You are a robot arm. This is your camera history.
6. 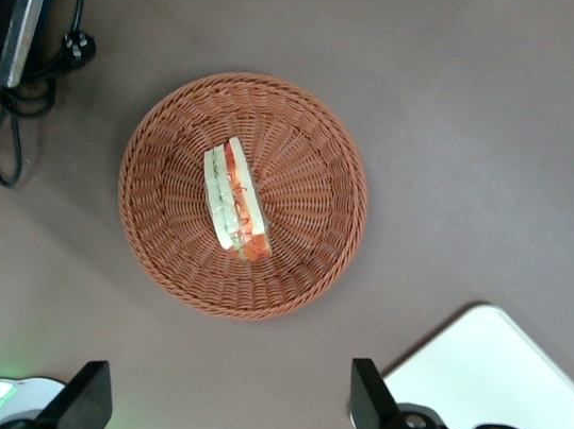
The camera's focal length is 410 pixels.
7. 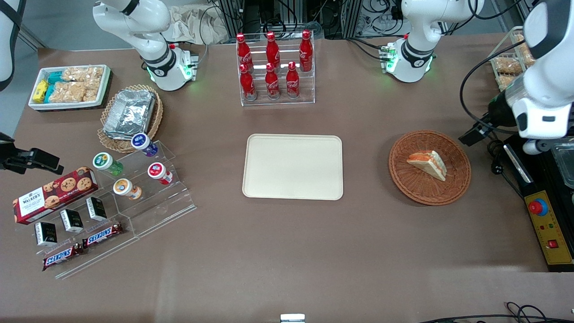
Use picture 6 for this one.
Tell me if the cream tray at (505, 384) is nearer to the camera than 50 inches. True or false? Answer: True.
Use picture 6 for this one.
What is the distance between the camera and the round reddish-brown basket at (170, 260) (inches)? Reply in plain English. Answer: Roughly 20.7 inches from the viewpoint.
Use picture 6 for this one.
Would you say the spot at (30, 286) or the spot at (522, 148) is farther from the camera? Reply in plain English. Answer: The spot at (30, 286) is deeper.
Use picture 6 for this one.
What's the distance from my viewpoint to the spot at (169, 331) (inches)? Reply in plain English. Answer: It's 23.1 inches away.
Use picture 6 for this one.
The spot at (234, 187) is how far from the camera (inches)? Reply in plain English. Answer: 17.8 inches.
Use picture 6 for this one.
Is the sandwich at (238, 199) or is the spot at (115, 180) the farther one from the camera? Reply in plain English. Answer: The farther one is the spot at (115, 180).
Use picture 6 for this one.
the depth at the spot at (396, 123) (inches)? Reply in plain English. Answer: Roughly 19.9 inches from the viewpoint.
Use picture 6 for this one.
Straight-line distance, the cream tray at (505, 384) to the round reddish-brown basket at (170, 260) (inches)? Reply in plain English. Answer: It's about 19.2 inches.
